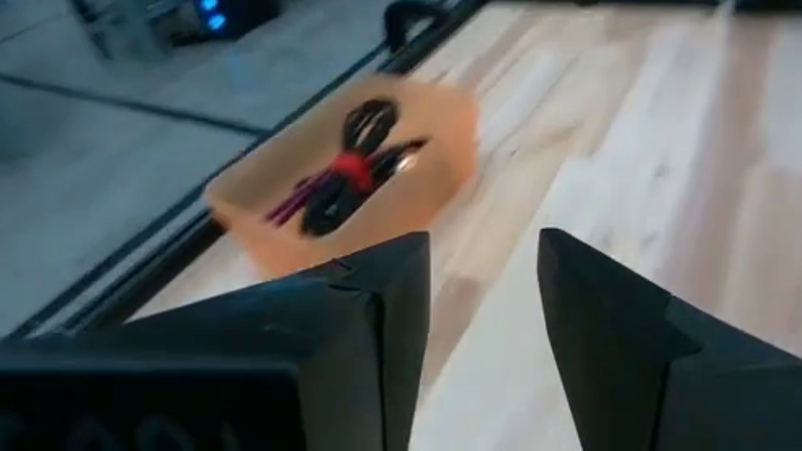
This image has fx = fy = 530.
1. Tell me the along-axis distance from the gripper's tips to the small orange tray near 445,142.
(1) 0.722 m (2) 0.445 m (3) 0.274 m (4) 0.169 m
(3) 0.274 m
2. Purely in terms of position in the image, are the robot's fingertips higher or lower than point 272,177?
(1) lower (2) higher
(1) lower
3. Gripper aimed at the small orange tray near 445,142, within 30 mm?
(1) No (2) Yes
(1) No
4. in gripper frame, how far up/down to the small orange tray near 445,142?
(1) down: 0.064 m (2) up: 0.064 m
(1) down: 0.064 m
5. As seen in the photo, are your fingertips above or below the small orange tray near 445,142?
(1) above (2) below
(2) below
